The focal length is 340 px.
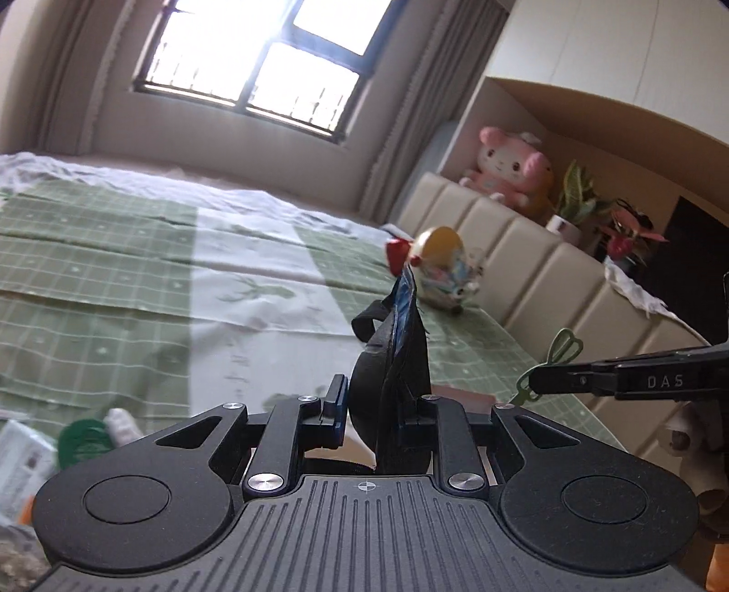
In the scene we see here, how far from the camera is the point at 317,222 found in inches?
46.07

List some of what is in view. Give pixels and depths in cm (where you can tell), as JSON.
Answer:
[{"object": "black round pouch", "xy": [397, 364]}, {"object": "padded headboard", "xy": [524, 255], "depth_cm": 95.7}, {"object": "pink plush", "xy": [510, 169], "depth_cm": 131.1}]

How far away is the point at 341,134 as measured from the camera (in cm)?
205.4

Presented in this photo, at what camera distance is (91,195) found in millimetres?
647

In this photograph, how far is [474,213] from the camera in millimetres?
1159

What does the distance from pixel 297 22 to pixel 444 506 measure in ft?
7.533

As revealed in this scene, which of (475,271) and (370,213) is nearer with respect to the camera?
(475,271)

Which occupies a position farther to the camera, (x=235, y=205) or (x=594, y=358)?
(x=235, y=205)

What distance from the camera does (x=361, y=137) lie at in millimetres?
2051

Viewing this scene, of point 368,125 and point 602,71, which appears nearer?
point 602,71

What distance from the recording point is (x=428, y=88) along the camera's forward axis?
1860 mm

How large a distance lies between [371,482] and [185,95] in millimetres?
2147

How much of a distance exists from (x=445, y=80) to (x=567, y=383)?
2.326 metres

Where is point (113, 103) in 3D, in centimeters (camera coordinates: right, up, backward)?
(-141.9, 110.8, -126.7)

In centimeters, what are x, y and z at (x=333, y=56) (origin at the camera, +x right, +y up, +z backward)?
(-20.3, 153.1, -173.7)

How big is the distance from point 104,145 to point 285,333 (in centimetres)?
184.3

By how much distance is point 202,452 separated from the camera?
2.61 inches

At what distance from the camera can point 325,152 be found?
2.024 metres
